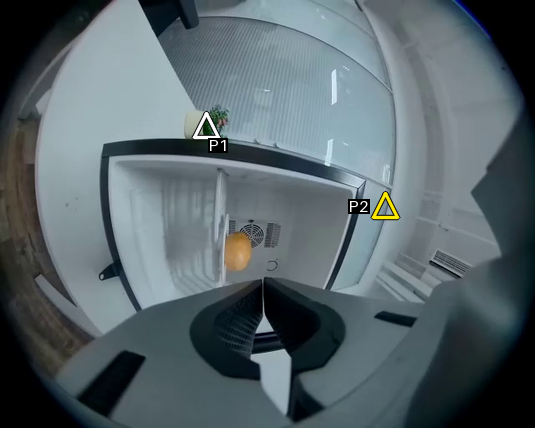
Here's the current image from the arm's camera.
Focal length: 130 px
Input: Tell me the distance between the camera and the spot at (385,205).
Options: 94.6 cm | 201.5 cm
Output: 94.6 cm
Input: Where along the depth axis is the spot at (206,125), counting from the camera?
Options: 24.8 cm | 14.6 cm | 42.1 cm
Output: 42.1 cm
